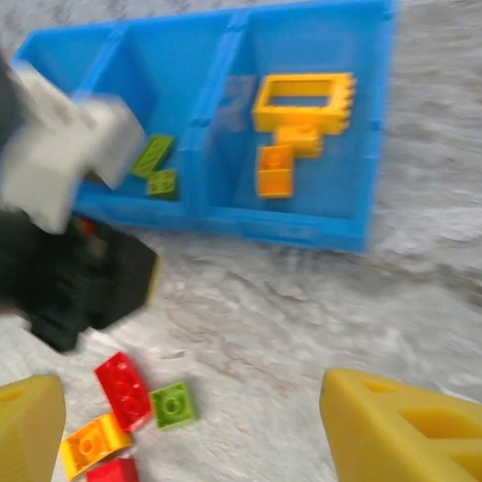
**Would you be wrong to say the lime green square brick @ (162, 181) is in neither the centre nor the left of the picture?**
yes

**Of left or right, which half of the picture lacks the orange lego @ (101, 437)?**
right

